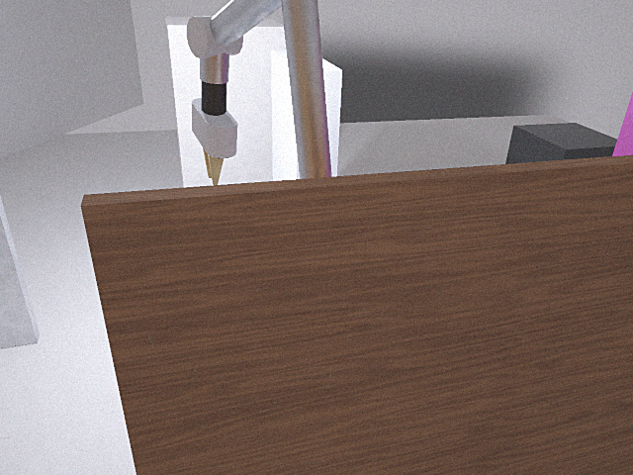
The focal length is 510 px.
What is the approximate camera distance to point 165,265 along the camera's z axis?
15.69 inches

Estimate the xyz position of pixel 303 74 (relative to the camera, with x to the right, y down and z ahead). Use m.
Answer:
(-0.017, -0.216, 0.677)

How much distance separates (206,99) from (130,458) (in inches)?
57.85

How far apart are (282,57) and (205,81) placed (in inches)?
67.02

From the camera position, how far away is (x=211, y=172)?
3.108ft

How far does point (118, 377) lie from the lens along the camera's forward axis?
435mm

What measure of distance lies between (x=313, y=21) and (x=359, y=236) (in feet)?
1.18

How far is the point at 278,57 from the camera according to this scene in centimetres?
251.7

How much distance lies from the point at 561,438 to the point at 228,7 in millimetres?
766

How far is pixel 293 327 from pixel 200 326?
0.268ft

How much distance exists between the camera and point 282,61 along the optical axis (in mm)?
2442

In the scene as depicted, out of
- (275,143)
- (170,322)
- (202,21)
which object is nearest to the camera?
(170,322)

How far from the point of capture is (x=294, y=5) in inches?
25.52

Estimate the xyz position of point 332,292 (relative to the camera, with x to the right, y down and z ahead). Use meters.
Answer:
(0.015, 0.049, 0.455)

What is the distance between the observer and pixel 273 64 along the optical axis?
264.6 centimetres

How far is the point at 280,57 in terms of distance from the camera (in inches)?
97.42

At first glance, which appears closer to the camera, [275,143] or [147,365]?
[147,365]

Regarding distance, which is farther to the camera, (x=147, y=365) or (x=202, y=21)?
(x=202, y=21)

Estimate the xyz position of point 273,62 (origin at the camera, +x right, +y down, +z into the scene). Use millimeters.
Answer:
(-221, -900, 2641)

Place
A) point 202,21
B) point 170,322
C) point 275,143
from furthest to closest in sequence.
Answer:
point 275,143 > point 202,21 > point 170,322

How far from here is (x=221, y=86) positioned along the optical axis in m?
0.87

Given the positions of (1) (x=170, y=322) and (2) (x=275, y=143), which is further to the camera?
(2) (x=275, y=143)

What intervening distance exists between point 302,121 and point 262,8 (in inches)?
6.48
